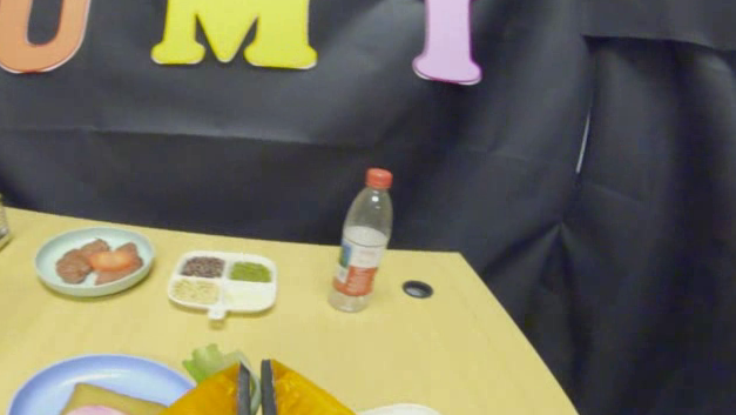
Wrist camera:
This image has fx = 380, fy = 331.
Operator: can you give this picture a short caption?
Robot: food and a bottle on a table by a dark cloth backdrop
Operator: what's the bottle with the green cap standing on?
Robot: the cap is actually red, and it's standing on the table
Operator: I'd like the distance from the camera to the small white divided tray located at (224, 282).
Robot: Its depth is about 20.8 inches.
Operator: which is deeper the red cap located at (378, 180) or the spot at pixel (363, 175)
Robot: The spot at pixel (363, 175), I'd say.
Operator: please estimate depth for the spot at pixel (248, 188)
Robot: Estimated at 32.1 inches.
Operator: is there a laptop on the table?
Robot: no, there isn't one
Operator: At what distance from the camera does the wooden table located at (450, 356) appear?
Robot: Depth: 18.9 inches.
